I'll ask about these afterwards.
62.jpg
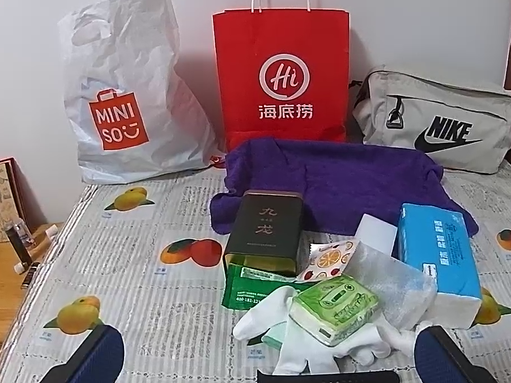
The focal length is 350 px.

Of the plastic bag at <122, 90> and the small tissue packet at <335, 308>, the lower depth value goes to the small tissue packet.
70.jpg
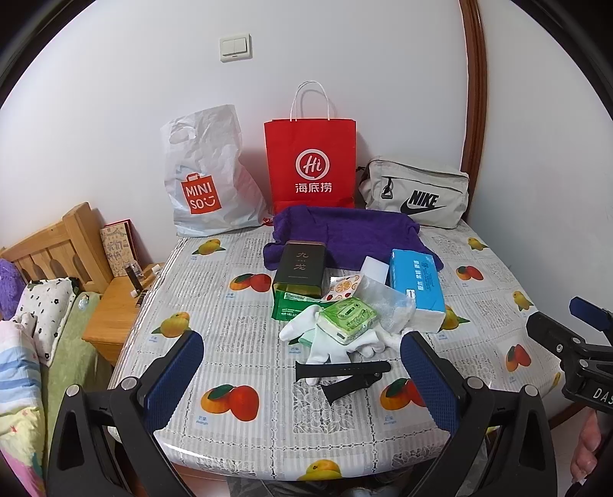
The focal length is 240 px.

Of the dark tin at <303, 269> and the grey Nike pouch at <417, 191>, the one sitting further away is the grey Nike pouch.
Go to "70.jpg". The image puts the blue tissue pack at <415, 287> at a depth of 14 inches.
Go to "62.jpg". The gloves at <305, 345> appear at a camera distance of 12 inches.
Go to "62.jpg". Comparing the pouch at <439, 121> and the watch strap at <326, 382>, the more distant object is the pouch.
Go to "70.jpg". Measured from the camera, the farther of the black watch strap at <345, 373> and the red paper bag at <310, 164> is the red paper bag.
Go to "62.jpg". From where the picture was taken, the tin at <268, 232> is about 15 inches away.
